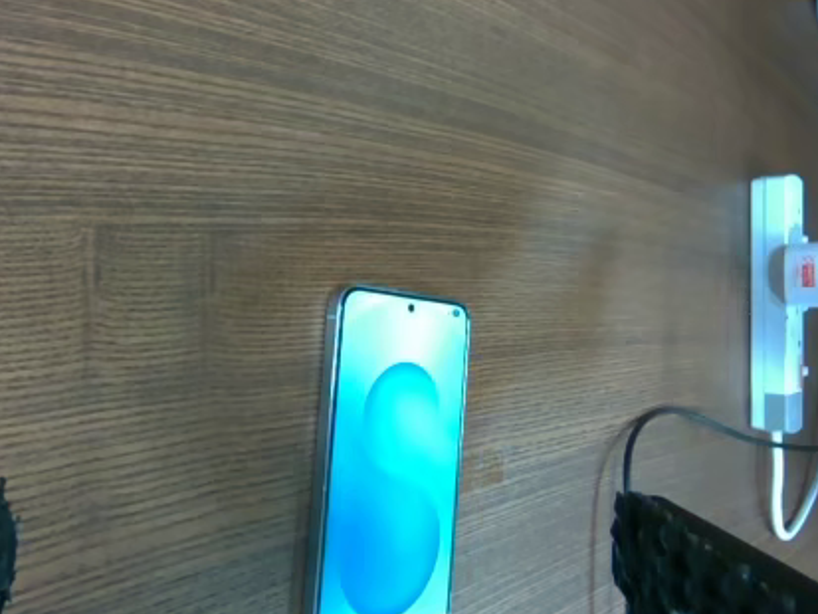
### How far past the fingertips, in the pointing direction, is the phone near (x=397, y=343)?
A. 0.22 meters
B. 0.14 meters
B.

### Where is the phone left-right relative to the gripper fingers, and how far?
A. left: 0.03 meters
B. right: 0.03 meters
B.

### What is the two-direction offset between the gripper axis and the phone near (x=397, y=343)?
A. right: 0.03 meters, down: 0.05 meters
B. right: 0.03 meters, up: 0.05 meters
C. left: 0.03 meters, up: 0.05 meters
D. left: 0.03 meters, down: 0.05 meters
A.

